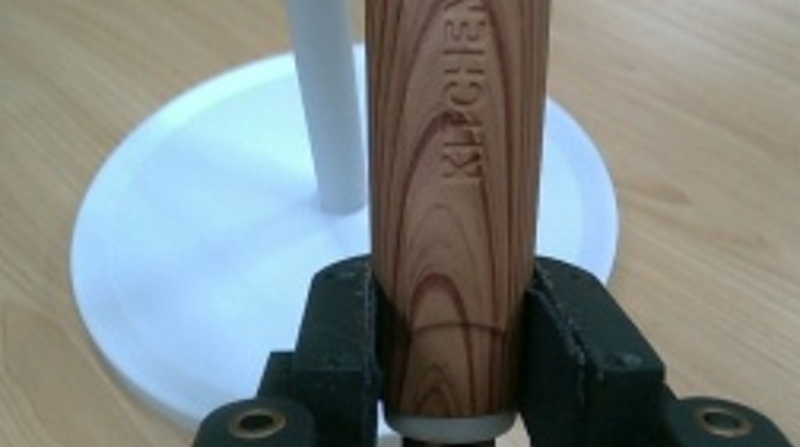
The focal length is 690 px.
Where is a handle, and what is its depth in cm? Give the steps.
Position in the image: (458, 153)
Opposite edges: (373, 179), (538, 179)
Size in the image = 538 - 373 = 165 px
True size ≈ 2.2 cm
Distance = focal length * true size / size in the image = 690 * 2.2 / 165 = 9.2 cm
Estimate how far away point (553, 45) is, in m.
0.35
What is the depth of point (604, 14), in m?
0.36
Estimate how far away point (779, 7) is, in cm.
36.3
